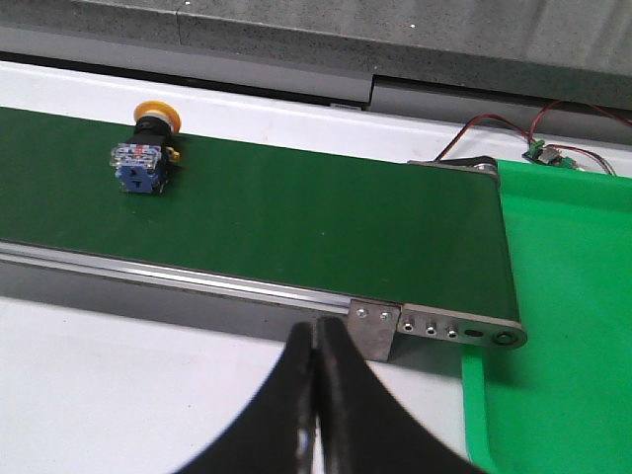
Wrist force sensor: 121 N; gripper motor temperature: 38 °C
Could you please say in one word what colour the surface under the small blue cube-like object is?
Green
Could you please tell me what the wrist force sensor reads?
The wrist force sensor reads 121 N.
The spot at (140, 350) and the spot at (319, 137): which one is nearer to the camera?
The spot at (140, 350)
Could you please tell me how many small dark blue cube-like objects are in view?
There is one small dark blue cube-like object in view.
Depth reading at the green tray located at (563, 316)?
387 mm
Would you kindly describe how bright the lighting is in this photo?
The scene is brightly and fairly evenly lit.
depth from camera for the spot located at (144, 158)
356 mm
